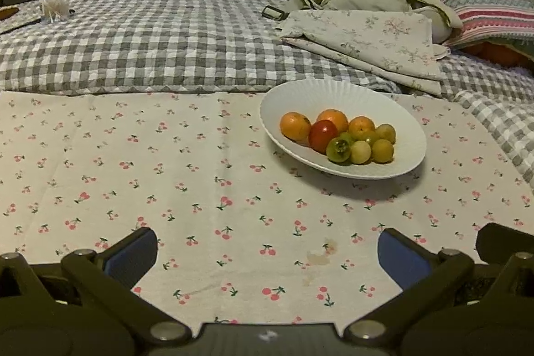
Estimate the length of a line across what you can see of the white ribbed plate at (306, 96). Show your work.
Physical span: about 21.3 cm
Edge pixels: (261, 104), (425, 153)
Apparent span = sqrt((425 - 261)^2 + (153 - 104)^2) = 171 px
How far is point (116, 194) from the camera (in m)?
0.332
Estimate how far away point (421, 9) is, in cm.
64.8
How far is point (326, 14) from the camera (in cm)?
69.6
